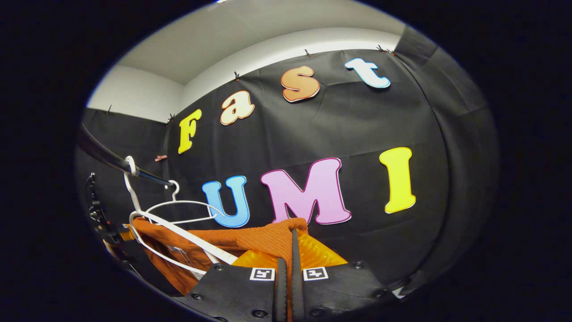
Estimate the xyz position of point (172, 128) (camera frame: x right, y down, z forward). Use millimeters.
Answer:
(-992, -363, 886)

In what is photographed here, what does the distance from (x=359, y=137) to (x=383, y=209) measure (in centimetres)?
34.1

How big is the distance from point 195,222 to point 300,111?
0.98 m

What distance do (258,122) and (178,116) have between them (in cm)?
87.1

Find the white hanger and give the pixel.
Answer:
[187,235]

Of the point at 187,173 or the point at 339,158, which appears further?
the point at 187,173

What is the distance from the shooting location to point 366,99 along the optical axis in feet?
1.67

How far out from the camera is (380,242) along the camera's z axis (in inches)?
16.43

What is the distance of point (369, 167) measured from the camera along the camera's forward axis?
1.564 ft

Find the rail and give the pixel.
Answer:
[111,158]

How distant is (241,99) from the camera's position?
711 mm

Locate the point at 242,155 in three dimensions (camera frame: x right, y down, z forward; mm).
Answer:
(-216, -51, 656)

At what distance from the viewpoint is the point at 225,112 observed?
2.392ft

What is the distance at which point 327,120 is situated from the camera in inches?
21.93

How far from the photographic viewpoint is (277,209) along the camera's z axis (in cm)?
56.7

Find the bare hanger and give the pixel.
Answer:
(181, 210)

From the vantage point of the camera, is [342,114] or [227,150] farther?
[227,150]

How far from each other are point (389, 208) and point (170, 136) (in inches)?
61.19

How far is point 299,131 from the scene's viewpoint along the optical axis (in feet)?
1.93

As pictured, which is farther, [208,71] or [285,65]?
[208,71]
